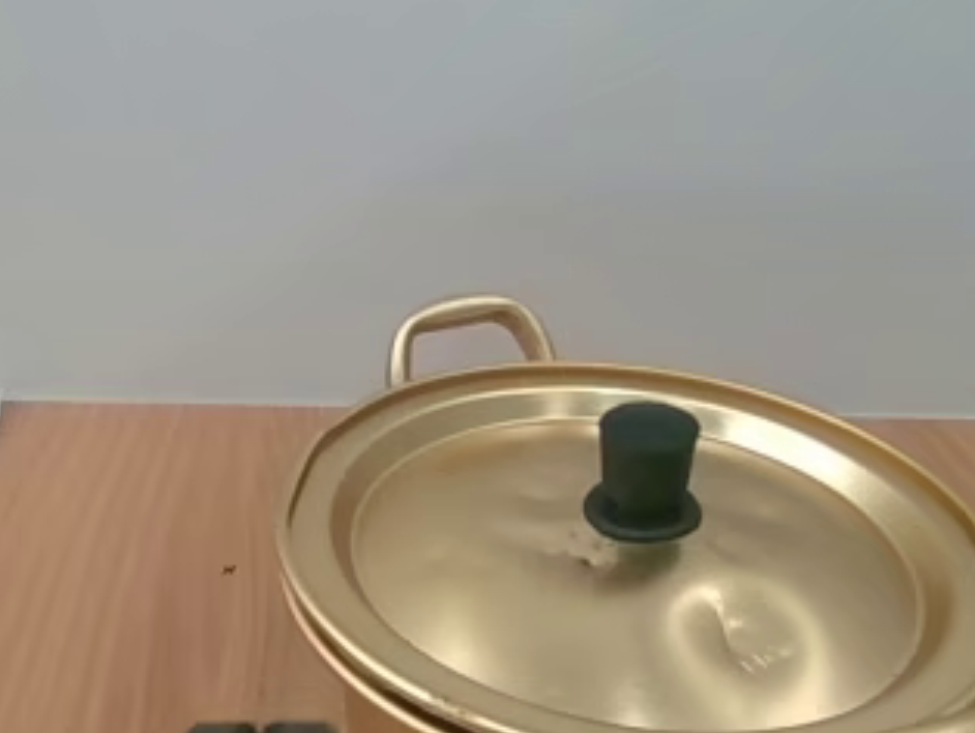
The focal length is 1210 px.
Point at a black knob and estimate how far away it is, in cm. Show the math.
Location: (638, 473)
Endpoints: (642, 402), (642, 541)
Size in the image = 541 - 402 = 139 px
True size ≈ 3.2 cm
Distance from the camera = focal length · true size / size in the image = 1210 · 3.2 / 139 = 27.9 cm
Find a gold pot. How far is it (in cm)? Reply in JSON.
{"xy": [631, 700], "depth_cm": 23.9}
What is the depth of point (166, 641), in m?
0.364
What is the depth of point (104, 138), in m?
0.439
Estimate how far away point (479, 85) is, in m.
0.430
